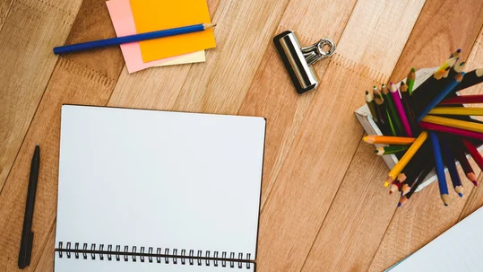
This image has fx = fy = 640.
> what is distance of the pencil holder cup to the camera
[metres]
0.625 m
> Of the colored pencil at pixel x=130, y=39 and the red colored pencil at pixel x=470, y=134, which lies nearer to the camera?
the red colored pencil
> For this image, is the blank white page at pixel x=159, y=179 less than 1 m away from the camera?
yes
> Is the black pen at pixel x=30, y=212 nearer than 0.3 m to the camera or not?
no
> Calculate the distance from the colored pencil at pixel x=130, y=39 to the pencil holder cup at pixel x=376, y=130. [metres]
0.271 m
